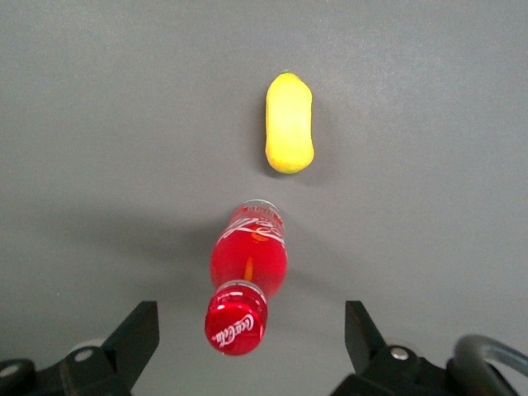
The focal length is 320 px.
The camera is 31.0 cm above the table.
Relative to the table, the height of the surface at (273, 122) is 4.7 cm.
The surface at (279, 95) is 4.3 cm above the table.
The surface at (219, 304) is 18.1 cm above the table.
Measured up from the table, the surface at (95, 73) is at 0.0 cm.
